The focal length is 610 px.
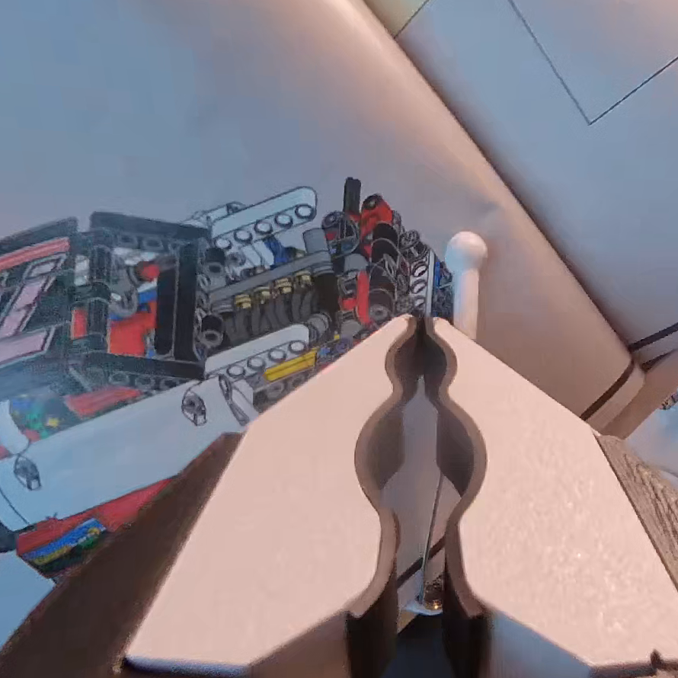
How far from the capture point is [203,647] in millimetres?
66

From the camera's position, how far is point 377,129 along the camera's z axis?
154 mm

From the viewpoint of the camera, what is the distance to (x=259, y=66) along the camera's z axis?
151 millimetres

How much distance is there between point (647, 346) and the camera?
6.64 inches

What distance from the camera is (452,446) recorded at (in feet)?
0.334

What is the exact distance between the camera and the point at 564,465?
0.280 ft

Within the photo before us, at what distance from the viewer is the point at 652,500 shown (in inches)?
3.06

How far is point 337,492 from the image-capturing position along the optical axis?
0.085 meters

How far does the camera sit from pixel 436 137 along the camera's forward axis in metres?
0.156
